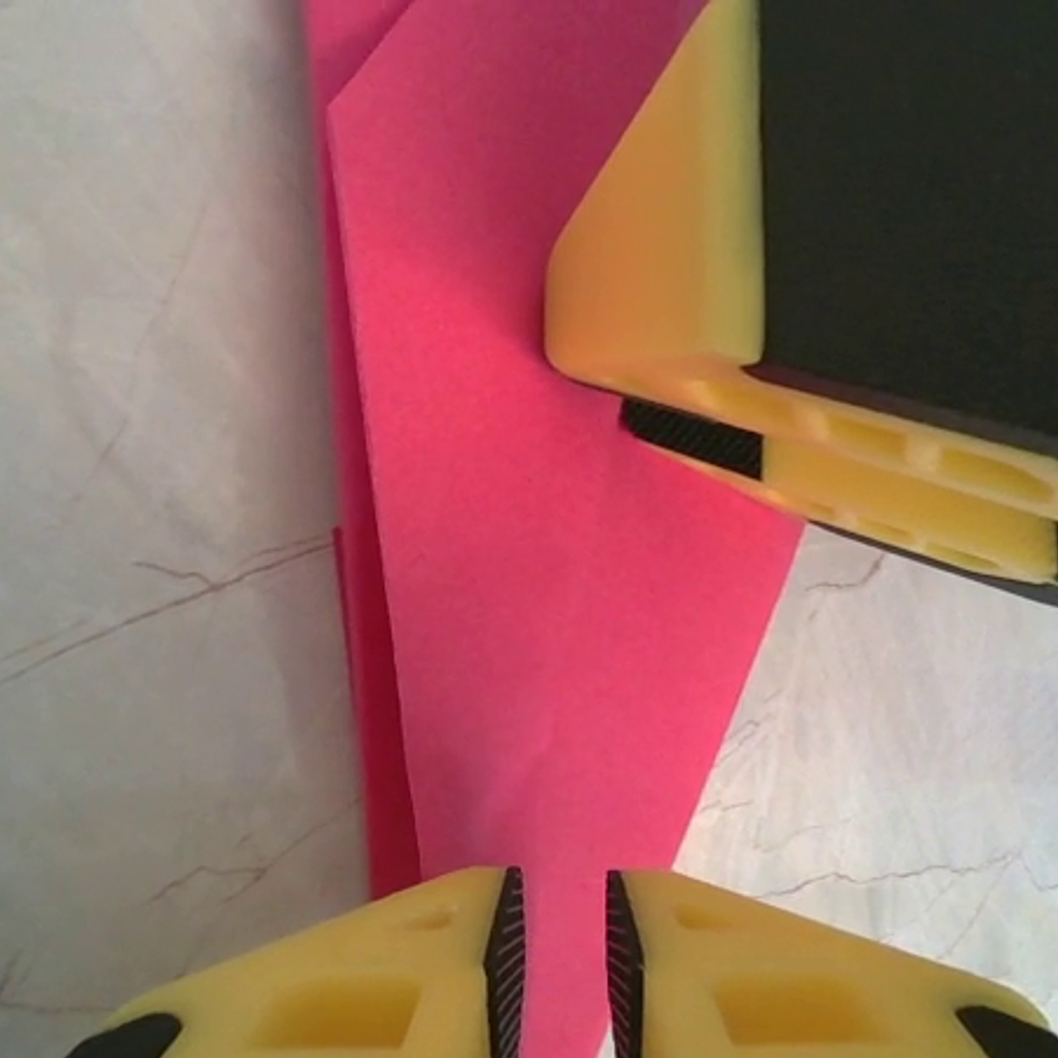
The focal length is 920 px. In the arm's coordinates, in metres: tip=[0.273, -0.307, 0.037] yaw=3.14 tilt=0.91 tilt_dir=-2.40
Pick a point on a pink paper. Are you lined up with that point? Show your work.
Pink paper: pixel (582, 592)
Where the gripper would land, going straight down: (445, 882)
Error right in the image ≈ 0.020 m
Error up in the image ≈ 0.035 m
Image right, in the arm's axes = (cos(yaw), sin(yaw)) = (cos(3.14), sin(3.14)) = (-1.000, 0.002)
Image up, in the arm's axes = (-sin(yaw), cos(yaw)) = (-0.002, -1.000)
Move = error right × image right + error up × image up = 0.020 × (-1.000, 0.002) + 0.035 × (-0.002, -1.000) = (-0.020, -0.035) m
Goal = tip + move = (0.273, -0.307) + (-0.020, -0.035) = (0.253, -0.342) m
Length of the move = √((-0.020)² + (-0.035)²) = 0.040 m
Lined up (within 0.02 m)? 0.040 ≥ 0.02, so no
